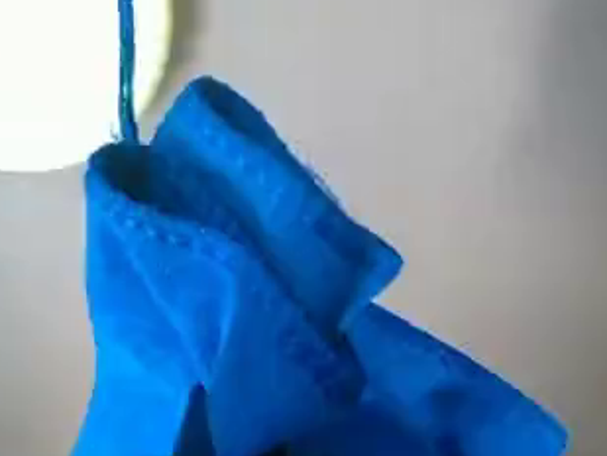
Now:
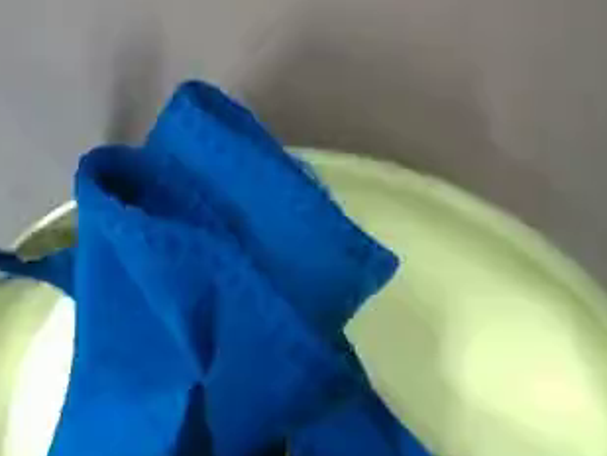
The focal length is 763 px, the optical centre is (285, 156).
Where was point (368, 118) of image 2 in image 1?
out of view
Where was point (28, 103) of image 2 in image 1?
out of view
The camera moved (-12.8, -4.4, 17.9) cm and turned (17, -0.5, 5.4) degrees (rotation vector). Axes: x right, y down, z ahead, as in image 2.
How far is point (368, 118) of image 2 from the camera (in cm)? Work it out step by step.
Match in image 1: out of view, so can't triangulate
Depth ≈ 17.6 cm
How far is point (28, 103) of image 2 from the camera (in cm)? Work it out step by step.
Match in image 1: out of view, so can't triangulate
Depth ≈ 18.9 cm
